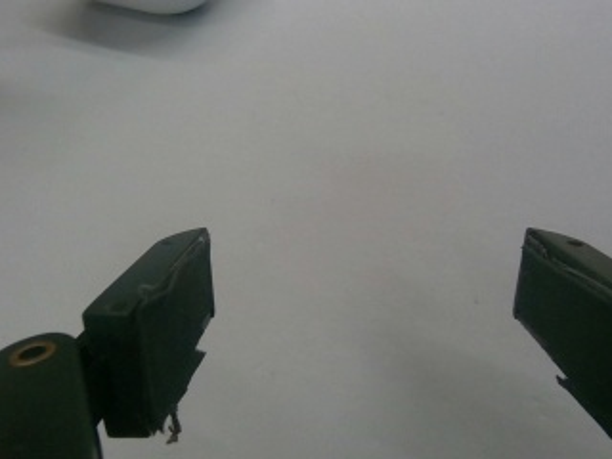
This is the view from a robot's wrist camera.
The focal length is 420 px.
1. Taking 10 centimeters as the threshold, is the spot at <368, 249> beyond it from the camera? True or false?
True
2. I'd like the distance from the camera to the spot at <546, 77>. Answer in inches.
~8.0 inches
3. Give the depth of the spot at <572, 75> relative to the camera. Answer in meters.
~0.202 meters
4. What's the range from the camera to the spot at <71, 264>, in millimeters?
~174 millimeters
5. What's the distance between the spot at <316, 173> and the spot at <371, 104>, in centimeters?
~5.0 centimeters
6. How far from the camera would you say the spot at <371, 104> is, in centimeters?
~20.4 centimeters
